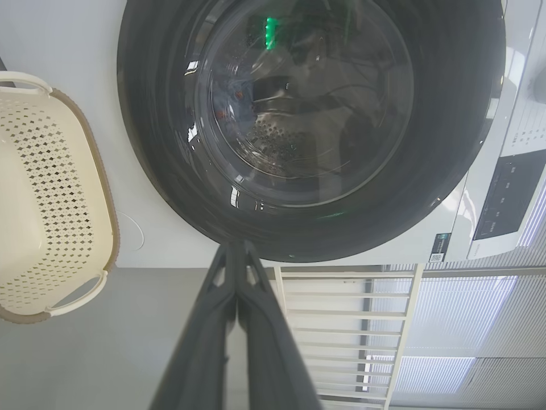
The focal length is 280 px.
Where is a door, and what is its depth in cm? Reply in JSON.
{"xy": [153, 114], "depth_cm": 39.3}
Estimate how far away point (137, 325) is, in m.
0.73
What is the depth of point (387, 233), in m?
0.41
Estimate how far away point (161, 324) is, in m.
0.85
